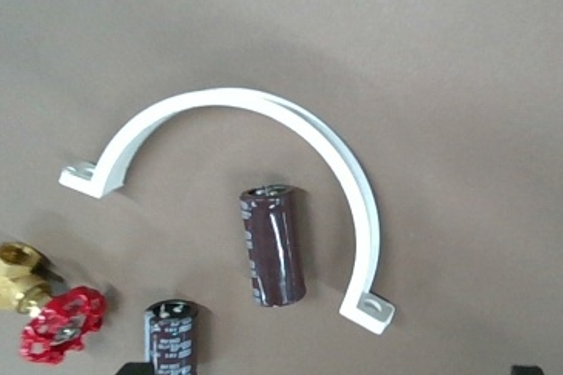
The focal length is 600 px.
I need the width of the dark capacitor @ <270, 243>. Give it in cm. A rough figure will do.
roughly 3 centimeters
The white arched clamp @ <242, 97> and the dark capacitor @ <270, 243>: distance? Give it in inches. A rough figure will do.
roughly 3 inches
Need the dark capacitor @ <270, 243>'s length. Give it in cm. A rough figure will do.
roughly 6 centimeters
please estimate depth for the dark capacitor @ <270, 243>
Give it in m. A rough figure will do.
roughly 0.32 meters
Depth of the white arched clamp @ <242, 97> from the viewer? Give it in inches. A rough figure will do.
roughly 12 inches
